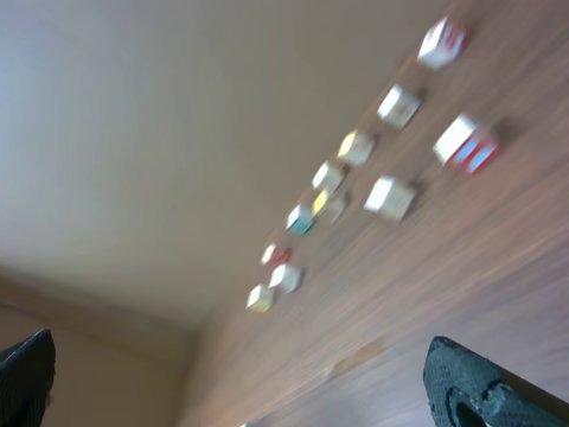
**Question:** what's the side-to-side gap from the fingers to the red-edged cube at x=466, y=148
A. right by 17.7 cm
B. left by 17.7 cm
**Answer:** A. right by 17.7 cm

**Question:** Should you shift left or right to be lined up with the white cube at x=390, y=199?
A. right
B. left
**Answer:** A. right

**Question:** What's the along-axis gap between the gripper tips and the white cube at x=390, y=199?
A. 50.0 cm
B. 28.0 cm
C. 89.5 cm
**Answer:** B. 28.0 cm

